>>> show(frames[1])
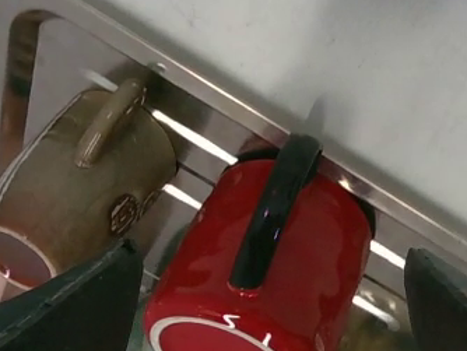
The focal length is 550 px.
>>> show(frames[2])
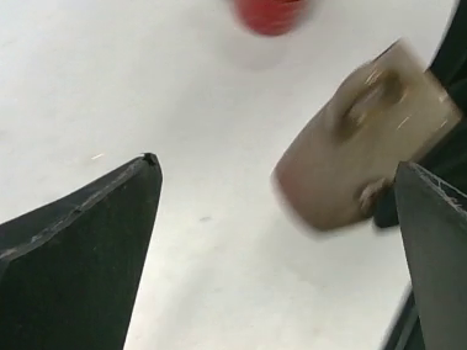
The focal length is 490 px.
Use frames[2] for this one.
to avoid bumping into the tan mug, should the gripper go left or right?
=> left
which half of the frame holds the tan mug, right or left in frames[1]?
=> left
